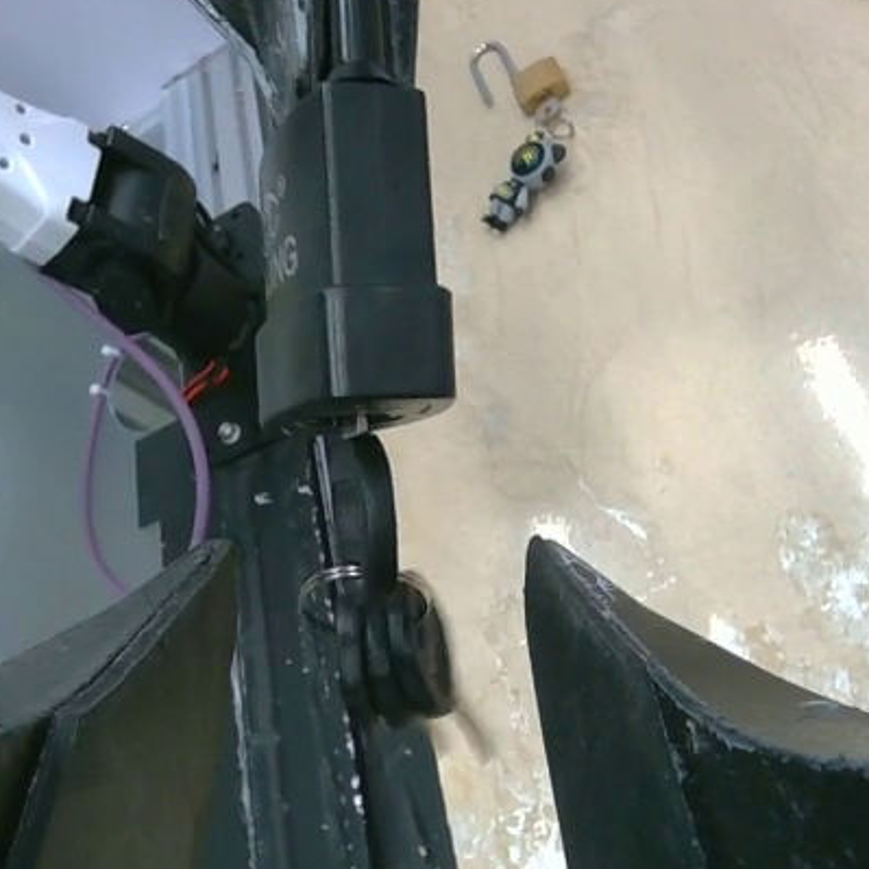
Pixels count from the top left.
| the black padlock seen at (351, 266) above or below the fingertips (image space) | above |
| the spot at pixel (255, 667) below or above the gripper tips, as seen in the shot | below |
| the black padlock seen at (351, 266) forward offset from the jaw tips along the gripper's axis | 13 millimetres |
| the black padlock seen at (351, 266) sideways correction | 3 millimetres left |
